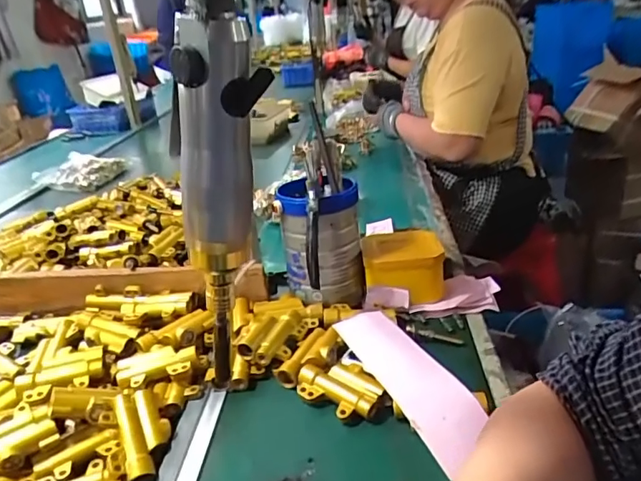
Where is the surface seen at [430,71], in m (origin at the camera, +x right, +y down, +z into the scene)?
(0.245, -0.378, 1.127)

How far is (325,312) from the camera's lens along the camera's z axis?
0.607m

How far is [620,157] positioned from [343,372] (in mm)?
1561

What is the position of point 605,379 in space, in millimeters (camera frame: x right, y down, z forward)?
(163, 79, 288)

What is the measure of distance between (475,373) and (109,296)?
0.461 meters

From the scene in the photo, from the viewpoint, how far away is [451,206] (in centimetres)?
120.0

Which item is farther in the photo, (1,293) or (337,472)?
(1,293)

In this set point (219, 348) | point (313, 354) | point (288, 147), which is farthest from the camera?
point (288, 147)

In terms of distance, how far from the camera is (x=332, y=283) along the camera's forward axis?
626mm

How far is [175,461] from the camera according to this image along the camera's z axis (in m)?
0.454

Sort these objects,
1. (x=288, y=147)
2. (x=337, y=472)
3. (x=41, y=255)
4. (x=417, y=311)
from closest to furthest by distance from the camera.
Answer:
(x=337, y=472)
(x=417, y=311)
(x=41, y=255)
(x=288, y=147)

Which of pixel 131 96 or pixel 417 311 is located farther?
pixel 131 96

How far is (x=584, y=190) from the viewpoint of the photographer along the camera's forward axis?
1769 mm

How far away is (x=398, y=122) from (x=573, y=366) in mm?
990

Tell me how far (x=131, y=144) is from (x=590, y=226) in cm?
169.4

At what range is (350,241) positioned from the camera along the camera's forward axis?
621mm

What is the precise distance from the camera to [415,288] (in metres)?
0.619

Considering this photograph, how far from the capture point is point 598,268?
6.114ft

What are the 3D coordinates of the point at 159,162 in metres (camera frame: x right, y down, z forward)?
(-0.494, -0.241, 1.551)

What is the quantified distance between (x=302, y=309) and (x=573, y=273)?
5.160 feet

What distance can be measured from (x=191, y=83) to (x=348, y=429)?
349 mm

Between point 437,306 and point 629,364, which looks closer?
point 629,364

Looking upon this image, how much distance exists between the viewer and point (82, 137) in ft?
6.238
